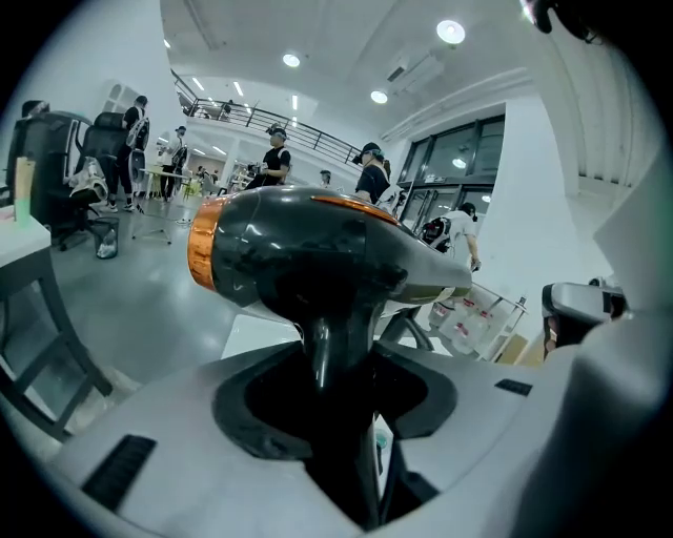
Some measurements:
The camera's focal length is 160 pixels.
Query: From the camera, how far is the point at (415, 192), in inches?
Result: About 156.2 inches from the camera.
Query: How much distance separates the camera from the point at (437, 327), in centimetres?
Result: The point at (437, 327) sits about 174.9 centimetres away.
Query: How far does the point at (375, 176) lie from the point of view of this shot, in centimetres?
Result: About 106.3 centimetres from the camera.
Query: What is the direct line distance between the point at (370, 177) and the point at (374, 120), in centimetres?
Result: Roughly 596.6 centimetres in a straight line.
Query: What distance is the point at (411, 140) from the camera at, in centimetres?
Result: Around 427.5 centimetres.
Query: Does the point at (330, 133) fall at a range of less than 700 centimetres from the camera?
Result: Yep
